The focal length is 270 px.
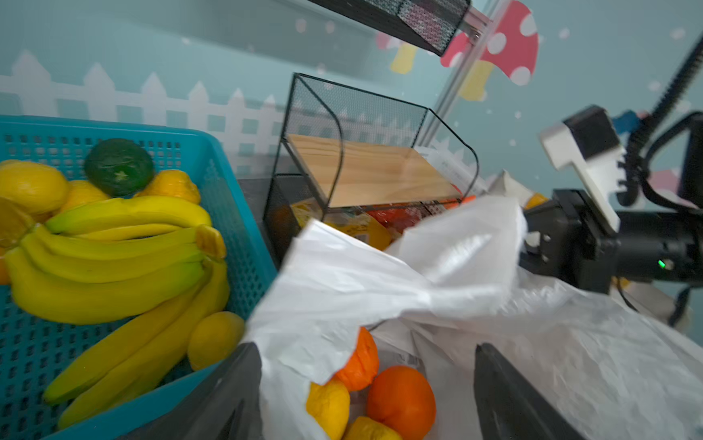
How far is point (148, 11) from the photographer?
1.186 ft

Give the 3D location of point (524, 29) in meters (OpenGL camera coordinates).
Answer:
(0.423, 0.435, -0.617)

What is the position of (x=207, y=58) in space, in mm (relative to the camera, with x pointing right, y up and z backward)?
(-228, 240, -430)

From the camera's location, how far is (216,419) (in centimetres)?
7.4

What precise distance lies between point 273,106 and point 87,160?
294mm

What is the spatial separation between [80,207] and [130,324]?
5.81 inches

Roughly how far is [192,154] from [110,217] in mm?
138

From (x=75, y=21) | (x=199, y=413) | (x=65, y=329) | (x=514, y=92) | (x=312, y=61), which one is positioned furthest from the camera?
(x=514, y=92)

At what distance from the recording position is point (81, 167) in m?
0.37

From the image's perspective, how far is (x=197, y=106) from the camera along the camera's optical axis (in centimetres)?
46.7

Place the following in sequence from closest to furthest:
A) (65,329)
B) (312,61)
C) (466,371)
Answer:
(466,371), (65,329), (312,61)

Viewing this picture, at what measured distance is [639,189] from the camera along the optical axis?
21.6 cm

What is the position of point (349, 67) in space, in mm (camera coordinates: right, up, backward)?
(-3, 309, -568)

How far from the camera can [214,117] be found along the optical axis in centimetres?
49.3

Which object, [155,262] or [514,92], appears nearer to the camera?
[155,262]

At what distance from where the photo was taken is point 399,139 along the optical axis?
0.54m

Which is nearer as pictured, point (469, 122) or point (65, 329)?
point (65, 329)

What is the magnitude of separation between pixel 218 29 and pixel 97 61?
0.16 meters

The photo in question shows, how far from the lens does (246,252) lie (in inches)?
13.13

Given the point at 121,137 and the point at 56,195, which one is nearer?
the point at 56,195

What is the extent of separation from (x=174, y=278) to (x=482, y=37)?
0.83 meters

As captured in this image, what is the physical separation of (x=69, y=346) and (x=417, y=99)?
786mm

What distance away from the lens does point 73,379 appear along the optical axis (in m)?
0.24
